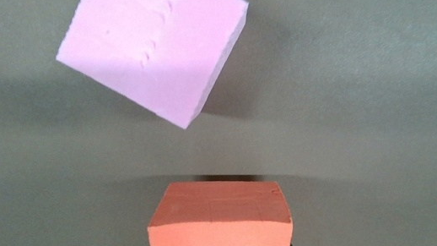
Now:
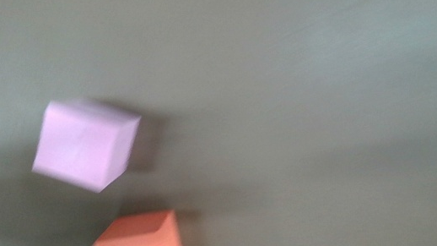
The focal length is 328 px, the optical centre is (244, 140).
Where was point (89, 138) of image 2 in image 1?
[180, 24]
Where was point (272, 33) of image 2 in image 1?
out of view
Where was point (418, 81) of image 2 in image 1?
out of view
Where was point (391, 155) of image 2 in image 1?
out of view
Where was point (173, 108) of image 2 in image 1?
[302, 22]
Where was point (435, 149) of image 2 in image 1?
out of view
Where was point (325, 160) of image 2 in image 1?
out of view
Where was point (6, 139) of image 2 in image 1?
[2, 26]
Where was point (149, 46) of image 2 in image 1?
out of view
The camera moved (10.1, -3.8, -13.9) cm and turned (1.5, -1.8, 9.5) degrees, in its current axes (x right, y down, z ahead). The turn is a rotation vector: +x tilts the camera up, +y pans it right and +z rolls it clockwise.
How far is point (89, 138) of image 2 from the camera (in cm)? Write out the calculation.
Match in image 1: (180, 24)
Lens distortion: small
Corrected for the turn = (180, 24) rotated by (-1.5, 1.8, -9.5) degrees = (174, 45)
Disparity in y = 45 - 138 = -93 px
Pixels from centre = 45 - 140 = -95 px
Depth = (focal length * move down - pixels from centre * move ahead) / disparity = (328 * (-3.8) - (-95) * (-13.9)) / (-93) = (-1246.4 - 1320.5) / (-93) = -2566.9 / (-93) = 27.6 cm
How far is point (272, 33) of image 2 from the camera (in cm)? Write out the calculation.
Match in image 1: out of view, so can't triangulate
Estimated depth ~ 32.3 cm
